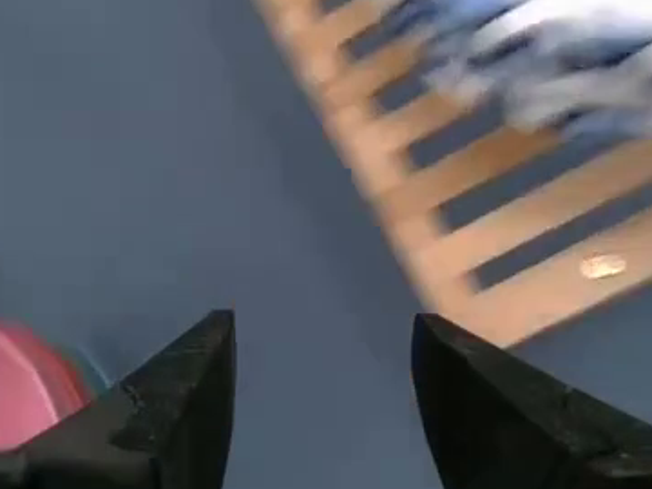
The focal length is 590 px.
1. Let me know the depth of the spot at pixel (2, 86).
Maybe 51.5 cm.
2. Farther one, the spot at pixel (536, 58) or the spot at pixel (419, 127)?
The spot at pixel (419, 127) is further.
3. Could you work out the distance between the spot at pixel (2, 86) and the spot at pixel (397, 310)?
About 41.2 cm, straight-line.
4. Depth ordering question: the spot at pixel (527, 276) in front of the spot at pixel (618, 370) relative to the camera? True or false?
true
